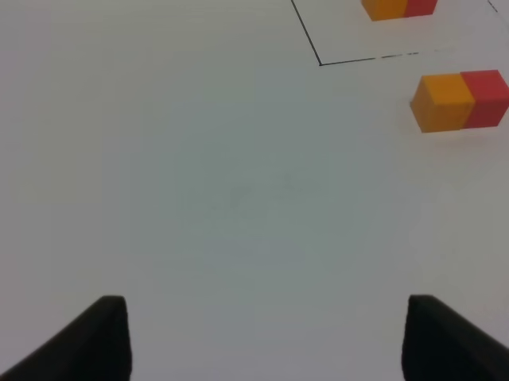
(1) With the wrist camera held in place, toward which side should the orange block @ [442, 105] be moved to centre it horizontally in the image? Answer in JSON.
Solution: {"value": "left"}
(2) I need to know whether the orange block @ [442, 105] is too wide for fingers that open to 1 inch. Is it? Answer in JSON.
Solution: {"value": true}
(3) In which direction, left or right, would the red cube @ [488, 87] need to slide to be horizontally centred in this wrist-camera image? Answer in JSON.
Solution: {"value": "left"}
